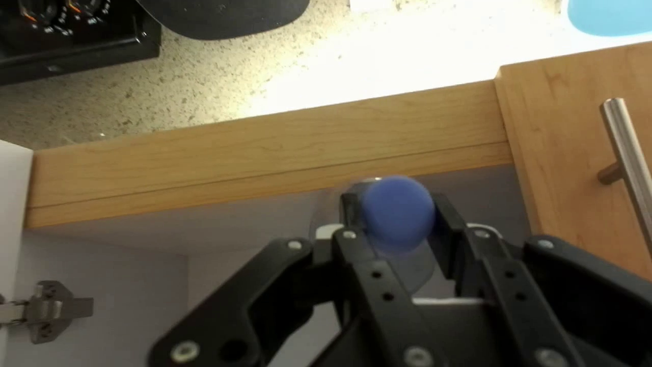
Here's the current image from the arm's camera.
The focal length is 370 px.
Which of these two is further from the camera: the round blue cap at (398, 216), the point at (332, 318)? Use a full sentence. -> Between the round blue cap at (398, 216) and the point at (332, 318), the one lying at greater depth is the point at (332, 318).
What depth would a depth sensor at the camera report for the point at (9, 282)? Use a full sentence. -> Along the camera's viewing axis, the point at (9, 282) is 28.6 centimetres out.
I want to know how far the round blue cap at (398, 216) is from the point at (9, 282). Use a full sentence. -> Between the round blue cap at (398, 216) and the point at (9, 282), the distance is 30.9 centimetres.
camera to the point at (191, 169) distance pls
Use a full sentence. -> From the lens, the point at (191, 169) is about 29.5 centimetres away.
